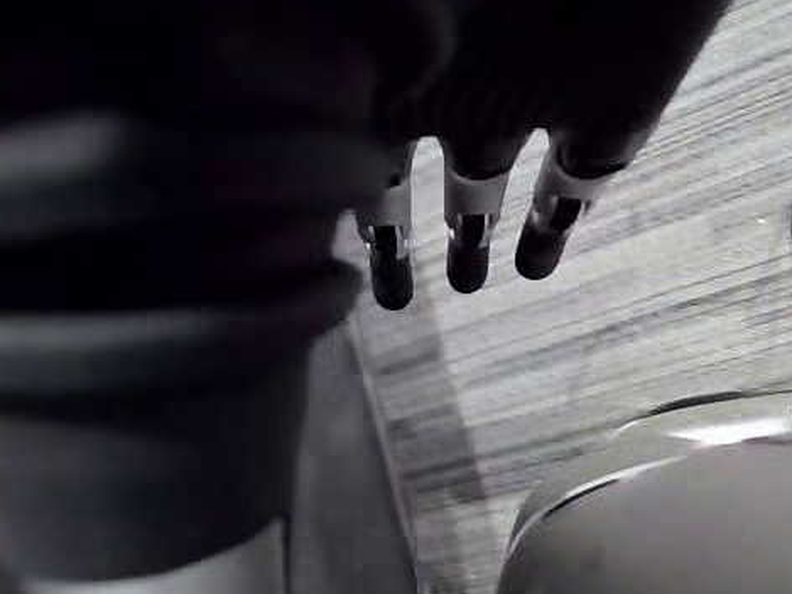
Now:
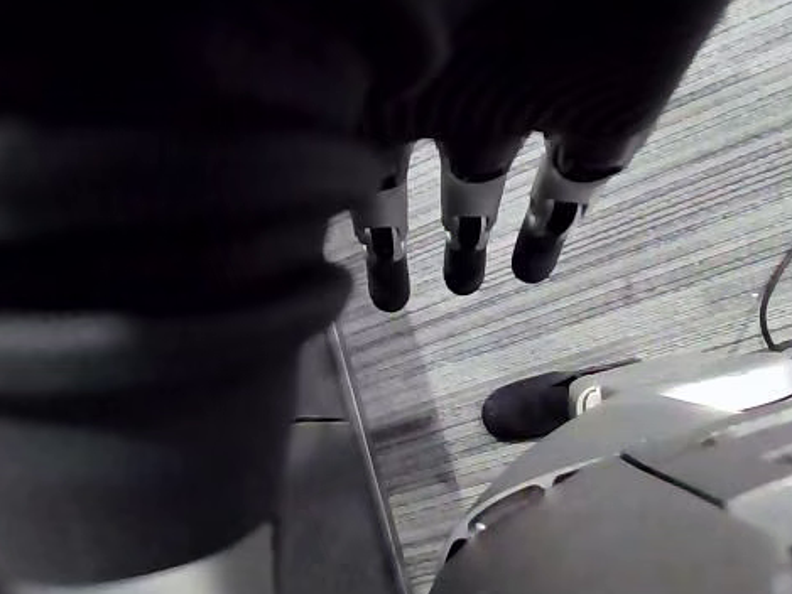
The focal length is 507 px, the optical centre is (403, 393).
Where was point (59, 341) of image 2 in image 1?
on the gripper
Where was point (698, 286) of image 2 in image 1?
[704, 213]
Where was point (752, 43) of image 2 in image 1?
out of view
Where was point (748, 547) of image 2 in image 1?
moved
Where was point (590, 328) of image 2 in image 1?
[593, 259]
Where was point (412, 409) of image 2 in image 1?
[418, 344]
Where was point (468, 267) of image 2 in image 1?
on the gripper
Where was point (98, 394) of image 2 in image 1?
on the gripper
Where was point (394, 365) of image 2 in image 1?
hidden
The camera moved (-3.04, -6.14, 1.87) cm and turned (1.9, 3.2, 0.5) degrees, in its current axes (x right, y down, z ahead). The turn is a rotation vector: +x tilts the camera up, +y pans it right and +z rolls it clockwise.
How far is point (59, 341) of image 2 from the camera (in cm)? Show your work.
Match in image 1: it moves with the camera, so can't triangulate
Depth by eye: about 4.6 cm
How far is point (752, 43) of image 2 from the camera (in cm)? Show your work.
Match in image 1: out of view, so can't triangulate
Depth by eye: about 54.0 cm
